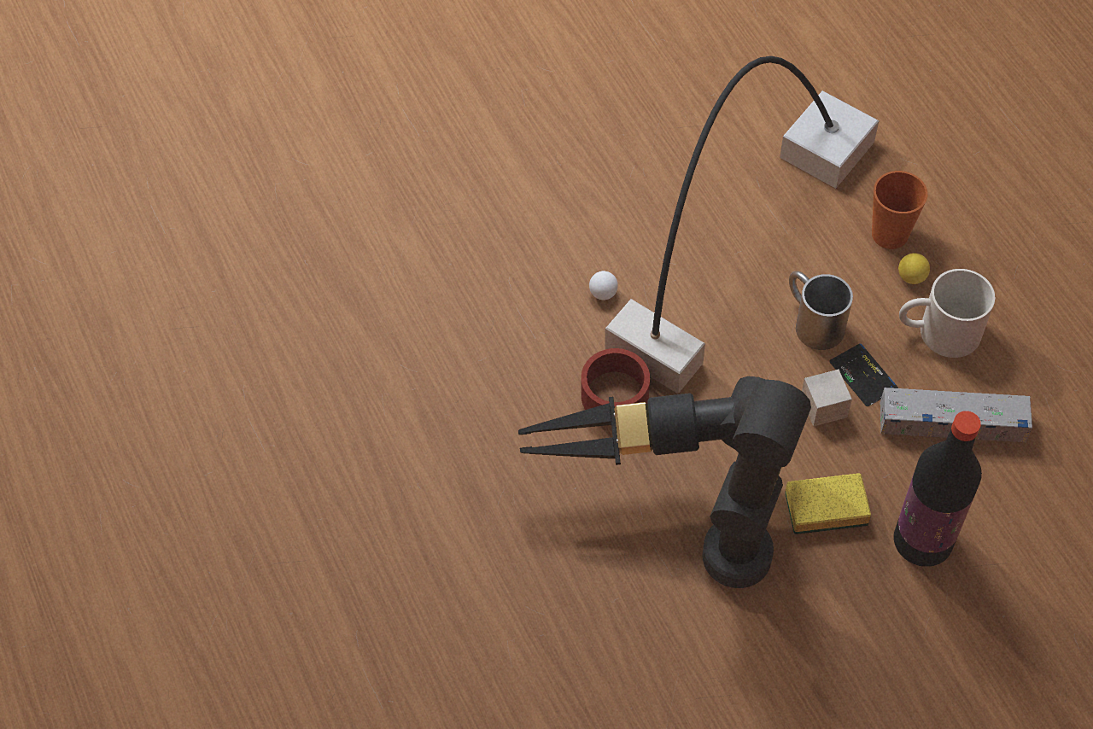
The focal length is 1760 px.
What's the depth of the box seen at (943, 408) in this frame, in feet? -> 7.6 feet
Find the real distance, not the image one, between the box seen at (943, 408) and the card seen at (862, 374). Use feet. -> 0.4 feet
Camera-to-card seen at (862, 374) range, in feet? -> 7.8 feet
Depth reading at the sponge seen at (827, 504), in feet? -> 7.4 feet
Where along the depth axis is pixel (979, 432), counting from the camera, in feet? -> 7.6 feet
